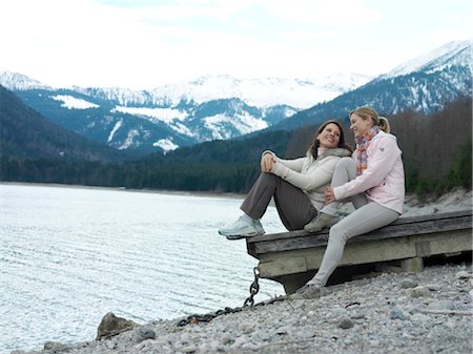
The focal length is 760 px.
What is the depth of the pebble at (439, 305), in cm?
760.2
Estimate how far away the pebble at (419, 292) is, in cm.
825.0
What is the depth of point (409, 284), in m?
8.883
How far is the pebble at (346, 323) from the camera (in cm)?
720.7
